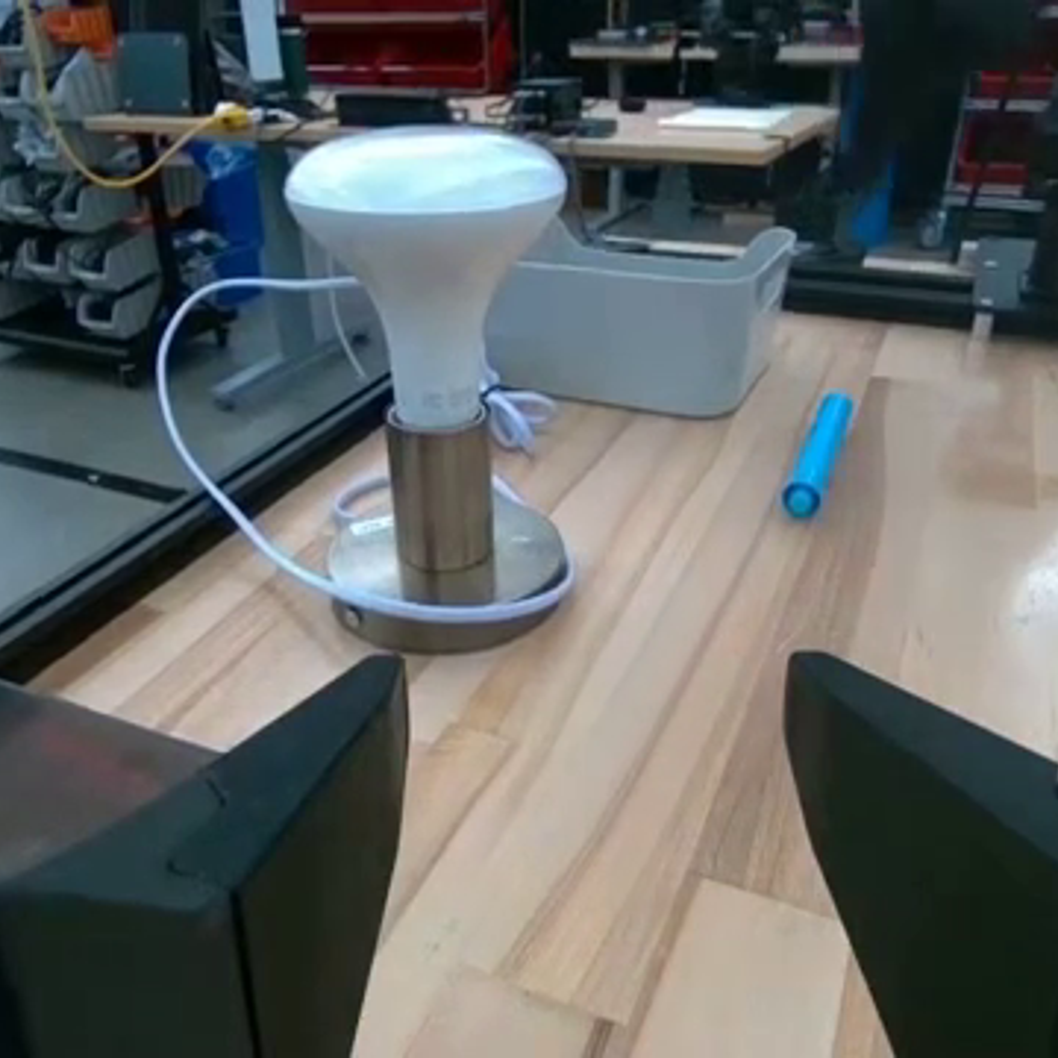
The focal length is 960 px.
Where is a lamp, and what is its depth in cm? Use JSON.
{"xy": [424, 204], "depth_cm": 29.2}
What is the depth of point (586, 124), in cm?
211.9
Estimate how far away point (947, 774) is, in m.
0.075
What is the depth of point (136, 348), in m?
3.126
